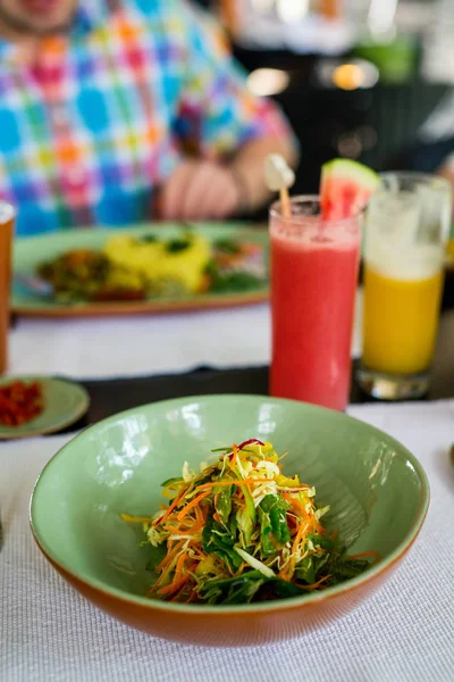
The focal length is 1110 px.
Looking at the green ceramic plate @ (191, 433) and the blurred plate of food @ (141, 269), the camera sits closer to the green ceramic plate.
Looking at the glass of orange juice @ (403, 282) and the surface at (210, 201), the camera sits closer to the glass of orange juice @ (403, 282).
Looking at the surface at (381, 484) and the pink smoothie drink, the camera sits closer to the surface at (381, 484).
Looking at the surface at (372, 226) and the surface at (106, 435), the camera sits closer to the surface at (106, 435).
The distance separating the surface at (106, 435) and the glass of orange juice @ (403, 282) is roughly 278 millimetres.
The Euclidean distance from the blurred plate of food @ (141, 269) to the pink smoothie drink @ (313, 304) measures 293 millimetres.
